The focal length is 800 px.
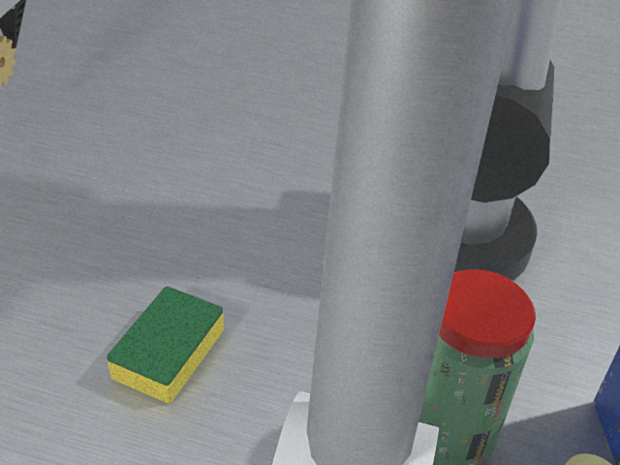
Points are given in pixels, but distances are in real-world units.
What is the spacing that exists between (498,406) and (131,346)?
28.9 centimetres

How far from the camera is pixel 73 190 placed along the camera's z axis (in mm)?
824

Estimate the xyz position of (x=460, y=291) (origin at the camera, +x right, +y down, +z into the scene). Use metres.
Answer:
(0.101, 0.039, 0.536)

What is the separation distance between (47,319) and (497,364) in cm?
39.3

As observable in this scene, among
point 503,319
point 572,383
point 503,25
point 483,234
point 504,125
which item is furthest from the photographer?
point 483,234

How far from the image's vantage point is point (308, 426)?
43.4 cm

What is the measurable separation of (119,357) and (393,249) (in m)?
0.368

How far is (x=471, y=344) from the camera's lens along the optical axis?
50.5 centimetres

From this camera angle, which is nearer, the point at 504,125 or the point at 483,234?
the point at 504,125

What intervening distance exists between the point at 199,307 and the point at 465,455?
24.7 centimetres

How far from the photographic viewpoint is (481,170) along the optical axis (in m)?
0.660

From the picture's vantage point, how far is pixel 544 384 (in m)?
0.667

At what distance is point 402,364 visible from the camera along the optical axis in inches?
14.48

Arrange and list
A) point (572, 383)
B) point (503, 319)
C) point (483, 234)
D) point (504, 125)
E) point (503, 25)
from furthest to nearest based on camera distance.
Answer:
1. point (483, 234)
2. point (572, 383)
3. point (504, 125)
4. point (503, 319)
5. point (503, 25)

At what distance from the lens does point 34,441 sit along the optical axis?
1.981 feet

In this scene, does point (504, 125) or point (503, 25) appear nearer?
point (503, 25)

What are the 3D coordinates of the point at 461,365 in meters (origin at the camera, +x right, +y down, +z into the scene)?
(0.098, 0.086, 0.516)

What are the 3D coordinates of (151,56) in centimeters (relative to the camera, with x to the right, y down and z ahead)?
(-20.5, -22.7, 103.0)

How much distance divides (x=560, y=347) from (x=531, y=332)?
19.7 centimetres

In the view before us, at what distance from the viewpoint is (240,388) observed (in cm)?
64.8

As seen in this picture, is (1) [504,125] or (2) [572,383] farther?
(2) [572,383]

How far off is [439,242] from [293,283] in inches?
16.56

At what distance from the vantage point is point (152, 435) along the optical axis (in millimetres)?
612
